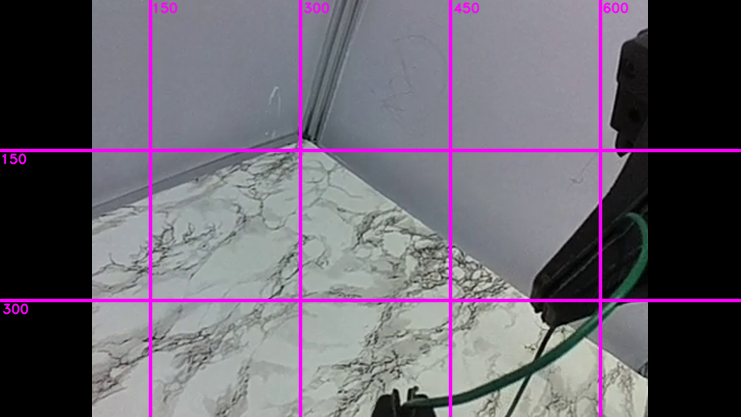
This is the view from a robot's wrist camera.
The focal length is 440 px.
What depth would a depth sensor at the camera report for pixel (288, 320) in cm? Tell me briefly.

48.0 cm or so.

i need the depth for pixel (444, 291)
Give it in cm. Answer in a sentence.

Pixel (444, 291) sits about 58.8 cm away.

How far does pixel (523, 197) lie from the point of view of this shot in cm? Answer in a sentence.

The camera is 63.6 cm from pixel (523, 197).

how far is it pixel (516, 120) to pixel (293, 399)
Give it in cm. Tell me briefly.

Somewhere around 46.5 cm.

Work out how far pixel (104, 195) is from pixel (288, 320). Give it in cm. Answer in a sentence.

The distance is about 30.0 cm.

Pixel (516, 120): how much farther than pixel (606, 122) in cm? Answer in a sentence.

Pixel (516, 120) is farther by 7.9 cm.

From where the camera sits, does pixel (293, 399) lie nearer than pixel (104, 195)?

Yes.

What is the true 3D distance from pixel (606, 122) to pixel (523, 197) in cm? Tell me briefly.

Approximately 17.1 cm.

